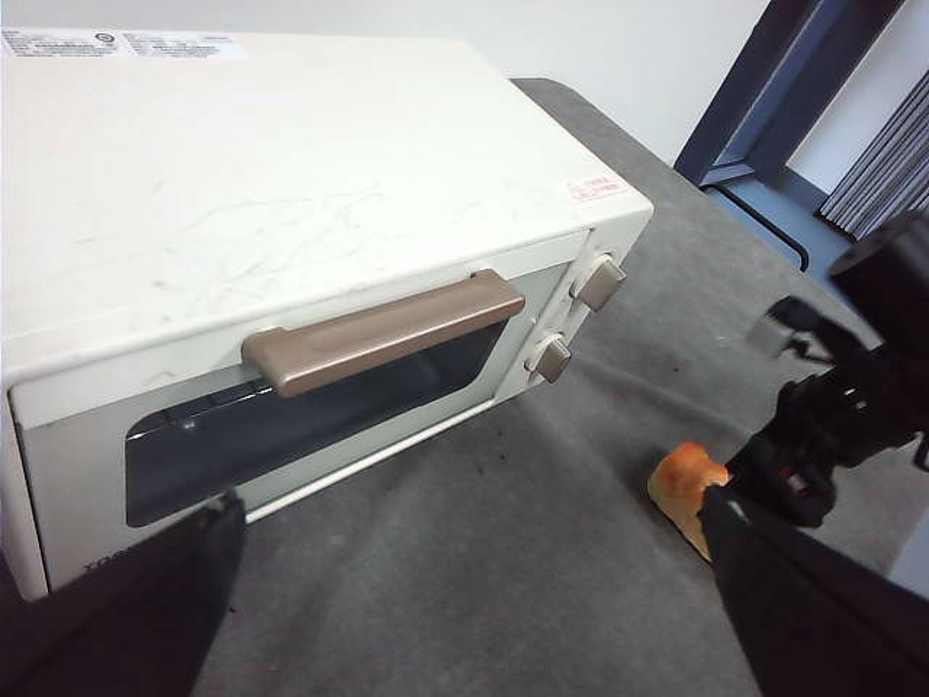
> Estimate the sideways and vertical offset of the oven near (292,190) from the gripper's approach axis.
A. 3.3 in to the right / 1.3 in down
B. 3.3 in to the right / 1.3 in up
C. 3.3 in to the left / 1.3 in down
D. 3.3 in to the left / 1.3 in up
D.
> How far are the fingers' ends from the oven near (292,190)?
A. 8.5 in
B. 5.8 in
A.
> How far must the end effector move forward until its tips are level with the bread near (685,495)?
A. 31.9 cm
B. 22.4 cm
A.
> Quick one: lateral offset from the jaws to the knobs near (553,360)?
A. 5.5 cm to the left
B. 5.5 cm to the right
B.
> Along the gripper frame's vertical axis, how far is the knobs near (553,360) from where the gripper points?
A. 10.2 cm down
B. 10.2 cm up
A.
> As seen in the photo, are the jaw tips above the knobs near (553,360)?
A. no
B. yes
A.
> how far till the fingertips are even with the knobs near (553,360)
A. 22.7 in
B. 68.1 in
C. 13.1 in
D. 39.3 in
C.
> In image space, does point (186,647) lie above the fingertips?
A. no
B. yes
A.
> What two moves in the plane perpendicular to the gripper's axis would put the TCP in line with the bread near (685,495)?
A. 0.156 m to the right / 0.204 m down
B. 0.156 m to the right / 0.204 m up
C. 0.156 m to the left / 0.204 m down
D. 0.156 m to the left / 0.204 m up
A.
